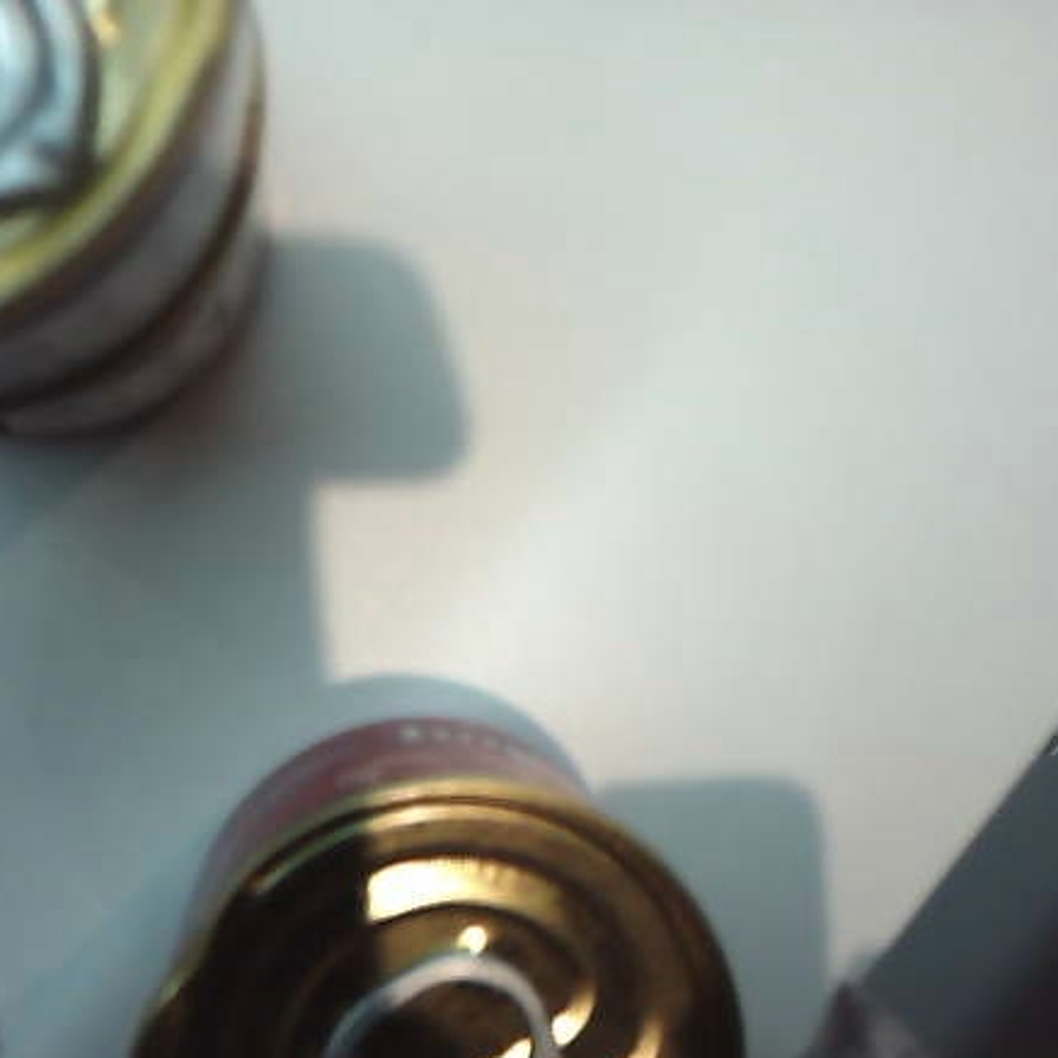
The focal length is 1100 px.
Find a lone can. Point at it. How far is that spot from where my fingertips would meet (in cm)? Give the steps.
Where the fingertips would meet: pixel (402, 1024), depth: about 9.5 cm
Lone can: pixel (441, 981), depth: about 9.7 cm
Ahead = object depth - fingertip depth = 9.7 - 9.5 = 0.2 cm
Right of the fingertips: about 0.3 cm
Down from the fingertips: about -0.3 cm
Total distance = sqrt(ahead^2 + right^2 + down^2) = sqrt(0.2^2 + 0.3^2 + (-0.3)^2) = 0.5 cm
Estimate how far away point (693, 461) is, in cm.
13.6
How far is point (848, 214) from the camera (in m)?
0.137
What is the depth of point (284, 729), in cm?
12.9
